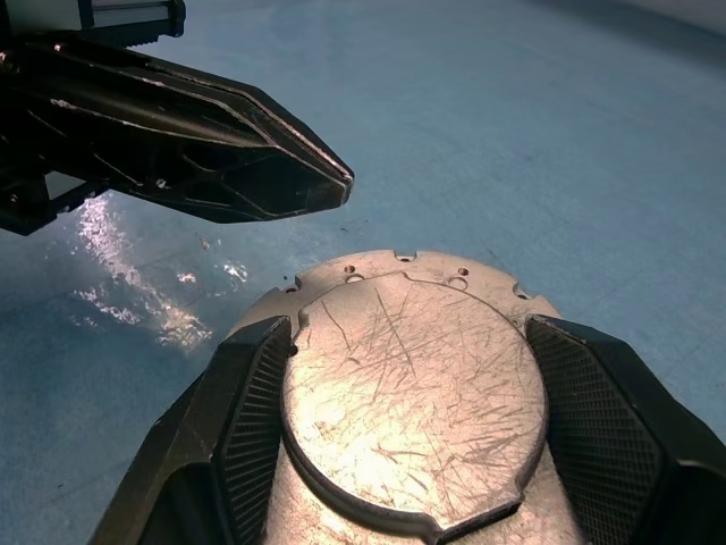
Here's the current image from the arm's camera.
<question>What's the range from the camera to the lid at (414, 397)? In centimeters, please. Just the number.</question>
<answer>8.7</answer>
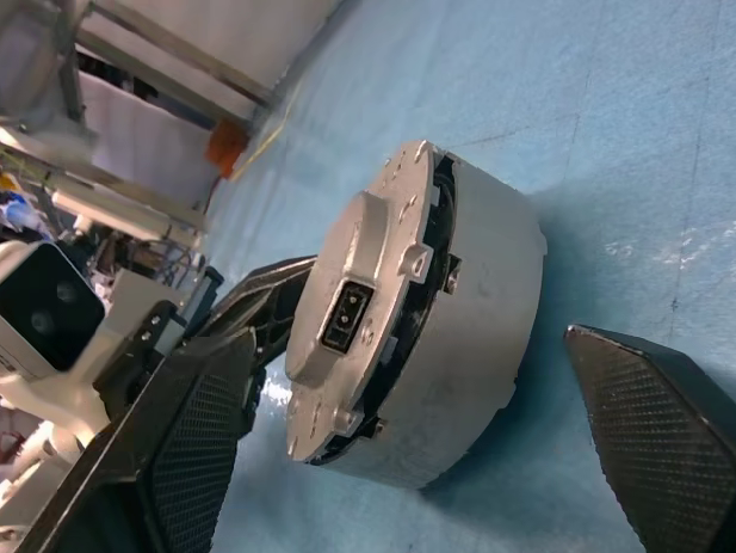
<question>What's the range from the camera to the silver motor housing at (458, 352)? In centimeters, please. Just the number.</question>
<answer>10.6</answer>
